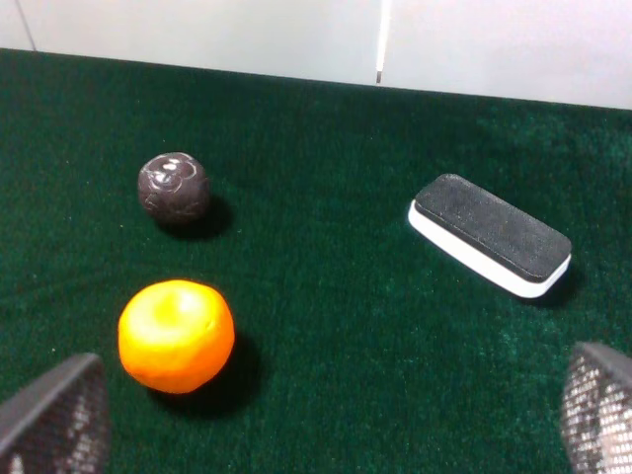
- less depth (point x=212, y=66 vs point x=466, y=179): point x=466, y=179
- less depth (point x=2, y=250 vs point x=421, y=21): point x=2, y=250
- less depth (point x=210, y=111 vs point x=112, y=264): point x=112, y=264
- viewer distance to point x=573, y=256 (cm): 50.5
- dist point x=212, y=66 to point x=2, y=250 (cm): 31.0
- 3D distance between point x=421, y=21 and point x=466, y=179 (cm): 17.5
